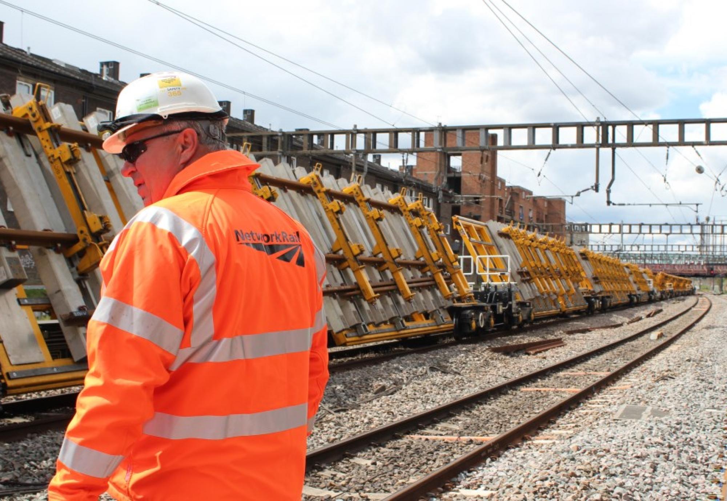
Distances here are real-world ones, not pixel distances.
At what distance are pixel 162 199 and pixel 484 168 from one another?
6644cm

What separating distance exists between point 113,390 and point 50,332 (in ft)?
20.9

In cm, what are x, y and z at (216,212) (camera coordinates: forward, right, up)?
(184, -40, 10)

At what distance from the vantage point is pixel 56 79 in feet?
91.1

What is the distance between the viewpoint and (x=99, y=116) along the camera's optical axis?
829 cm

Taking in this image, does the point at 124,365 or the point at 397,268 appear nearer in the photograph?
the point at 124,365

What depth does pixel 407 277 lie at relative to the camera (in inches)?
604

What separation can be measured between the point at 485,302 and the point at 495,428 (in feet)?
36.3

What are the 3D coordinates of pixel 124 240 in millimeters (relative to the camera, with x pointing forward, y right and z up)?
(1738, -611, 26)

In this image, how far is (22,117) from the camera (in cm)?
753

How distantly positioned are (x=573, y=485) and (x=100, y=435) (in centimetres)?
455

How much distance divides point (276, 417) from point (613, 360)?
14.2m

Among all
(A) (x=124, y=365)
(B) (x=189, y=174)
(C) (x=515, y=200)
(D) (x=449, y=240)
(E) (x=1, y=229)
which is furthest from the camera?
(C) (x=515, y=200)

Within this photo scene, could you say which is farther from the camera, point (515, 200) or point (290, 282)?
point (515, 200)

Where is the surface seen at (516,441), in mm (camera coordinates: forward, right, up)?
(6961, 1566, -1952)

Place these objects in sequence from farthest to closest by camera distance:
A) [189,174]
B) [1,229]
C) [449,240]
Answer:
[449,240], [1,229], [189,174]

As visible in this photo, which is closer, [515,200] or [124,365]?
[124,365]

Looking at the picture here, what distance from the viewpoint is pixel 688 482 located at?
18.2ft

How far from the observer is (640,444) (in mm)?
6613

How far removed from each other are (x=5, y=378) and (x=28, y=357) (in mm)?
376

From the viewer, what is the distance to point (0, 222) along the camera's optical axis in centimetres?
682

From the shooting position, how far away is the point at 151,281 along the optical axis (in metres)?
1.66

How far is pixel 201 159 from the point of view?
6.50 ft
